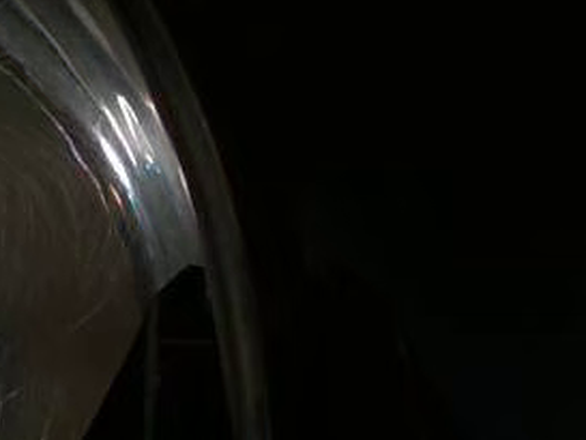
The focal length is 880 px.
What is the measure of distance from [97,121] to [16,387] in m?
0.041

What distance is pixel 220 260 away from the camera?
0.083m

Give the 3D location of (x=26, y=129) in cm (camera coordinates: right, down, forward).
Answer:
(-3.9, -1.3, 12.4)

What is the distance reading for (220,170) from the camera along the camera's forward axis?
85mm

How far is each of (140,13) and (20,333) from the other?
0.187ft

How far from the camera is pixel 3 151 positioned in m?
0.124

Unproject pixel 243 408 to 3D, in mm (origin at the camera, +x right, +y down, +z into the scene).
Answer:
(-5, 16, 77)

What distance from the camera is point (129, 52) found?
3.57 inches

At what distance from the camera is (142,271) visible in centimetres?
11.8

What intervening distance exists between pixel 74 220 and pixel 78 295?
1.1 cm

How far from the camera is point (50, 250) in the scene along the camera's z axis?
123 mm

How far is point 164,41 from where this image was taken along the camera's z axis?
0.284ft

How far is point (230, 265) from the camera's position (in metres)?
0.083

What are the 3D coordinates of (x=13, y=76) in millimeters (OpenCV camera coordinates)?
(-41, -21, 123)

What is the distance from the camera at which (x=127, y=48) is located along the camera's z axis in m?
0.091
